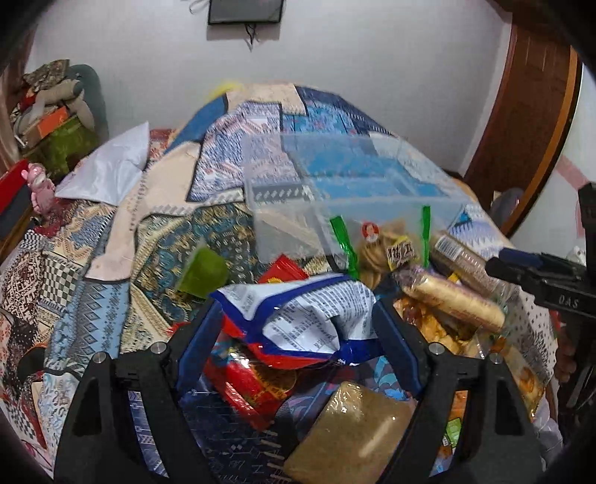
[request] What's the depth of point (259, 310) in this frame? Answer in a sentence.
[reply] The camera is separated from point (259, 310) by 11 cm.
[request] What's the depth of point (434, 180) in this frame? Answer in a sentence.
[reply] The camera is separated from point (434, 180) by 26 cm.
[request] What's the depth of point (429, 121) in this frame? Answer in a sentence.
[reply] The camera is separated from point (429, 121) by 142 cm.
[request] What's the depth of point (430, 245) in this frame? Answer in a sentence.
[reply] The camera is separated from point (430, 245) by 23 cm.
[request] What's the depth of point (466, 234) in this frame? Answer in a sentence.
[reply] The camera is separated from point (466, 234) by 28 cm.
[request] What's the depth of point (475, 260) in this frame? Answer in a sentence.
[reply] The camera is separated from point (475, 260) by 19 cm.
